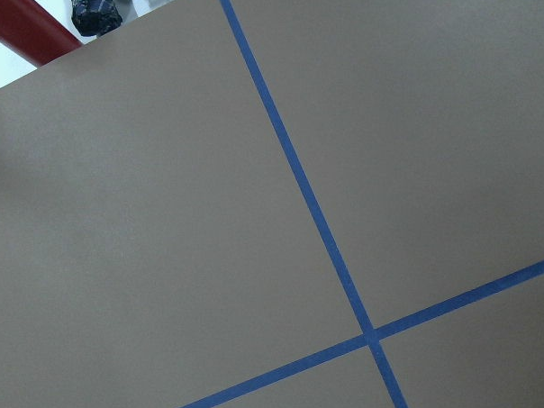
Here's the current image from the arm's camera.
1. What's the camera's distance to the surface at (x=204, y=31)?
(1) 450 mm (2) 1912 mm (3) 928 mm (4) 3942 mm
1
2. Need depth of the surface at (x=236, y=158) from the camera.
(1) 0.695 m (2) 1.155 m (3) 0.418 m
3
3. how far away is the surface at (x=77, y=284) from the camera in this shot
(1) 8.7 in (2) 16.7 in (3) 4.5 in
2
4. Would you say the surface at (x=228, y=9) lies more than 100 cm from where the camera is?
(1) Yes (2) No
2
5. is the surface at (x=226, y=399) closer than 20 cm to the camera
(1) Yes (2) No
2
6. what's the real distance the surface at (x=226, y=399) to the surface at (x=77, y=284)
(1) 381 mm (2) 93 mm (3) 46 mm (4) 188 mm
4
